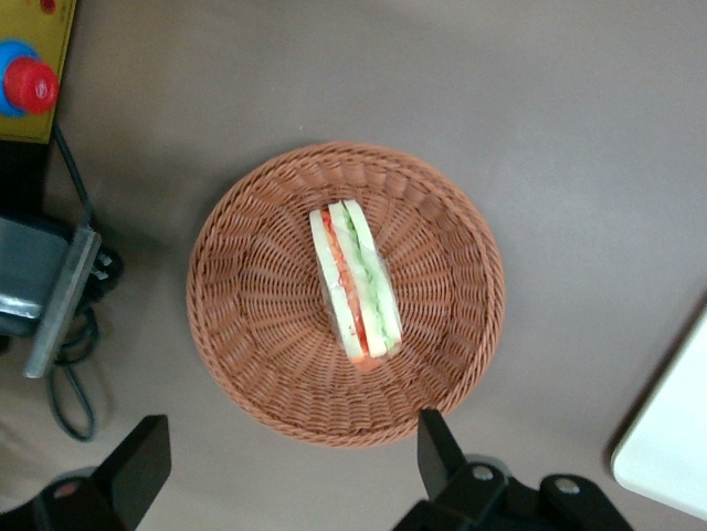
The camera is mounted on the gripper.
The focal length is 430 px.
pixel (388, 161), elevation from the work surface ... 2.2in.
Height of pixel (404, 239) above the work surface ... 0.6in.
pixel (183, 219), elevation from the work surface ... 0.0in.
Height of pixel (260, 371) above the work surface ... 0.8in.
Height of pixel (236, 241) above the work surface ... 1.0in.
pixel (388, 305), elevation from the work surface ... 4.1in.
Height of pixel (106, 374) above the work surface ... 0.0in.
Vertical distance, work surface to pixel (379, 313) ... 4.3in.
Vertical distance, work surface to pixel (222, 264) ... 1.3in.
